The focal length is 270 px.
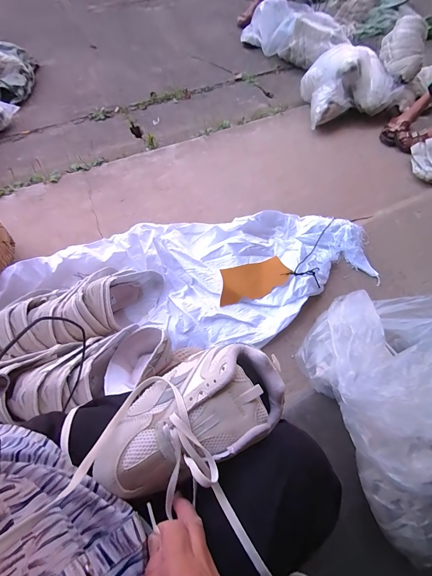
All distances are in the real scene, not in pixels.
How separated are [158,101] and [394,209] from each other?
1390 millimetres

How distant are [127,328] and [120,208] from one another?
1.902 ft

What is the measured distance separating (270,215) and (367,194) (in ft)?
1.73

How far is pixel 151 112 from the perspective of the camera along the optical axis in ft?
5.06

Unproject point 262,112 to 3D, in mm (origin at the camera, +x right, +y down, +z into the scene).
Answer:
(258, -975, 1505)

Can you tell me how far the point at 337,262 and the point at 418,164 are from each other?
0.71 metres

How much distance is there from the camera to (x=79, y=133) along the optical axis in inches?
53.56

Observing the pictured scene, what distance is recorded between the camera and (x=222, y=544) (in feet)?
1.15

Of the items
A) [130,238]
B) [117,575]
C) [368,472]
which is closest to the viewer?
[117,575]

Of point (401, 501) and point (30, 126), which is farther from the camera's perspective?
point (30, 126)

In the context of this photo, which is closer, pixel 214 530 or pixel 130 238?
pixel 214 530

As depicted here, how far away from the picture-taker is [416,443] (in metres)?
0.50

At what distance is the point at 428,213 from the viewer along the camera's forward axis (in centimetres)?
106.0

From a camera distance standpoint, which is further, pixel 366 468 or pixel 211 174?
pixel 211 174

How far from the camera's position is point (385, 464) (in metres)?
0.51

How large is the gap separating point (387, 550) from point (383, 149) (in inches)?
59.15

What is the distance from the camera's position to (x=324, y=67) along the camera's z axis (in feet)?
4.31

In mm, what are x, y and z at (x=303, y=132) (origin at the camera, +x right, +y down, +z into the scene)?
(426, -761, 1324)

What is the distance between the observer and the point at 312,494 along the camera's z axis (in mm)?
286

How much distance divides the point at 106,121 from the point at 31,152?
0.42 m

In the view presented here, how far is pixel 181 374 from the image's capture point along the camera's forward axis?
354 mm

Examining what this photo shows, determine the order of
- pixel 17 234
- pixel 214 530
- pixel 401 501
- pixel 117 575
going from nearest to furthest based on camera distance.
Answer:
1. pixel 117 575
2. pixel 214 530
3. pixel 401 501
4. pixel 17 234

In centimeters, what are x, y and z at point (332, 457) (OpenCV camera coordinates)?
(29.3, 42.6, 68.4)
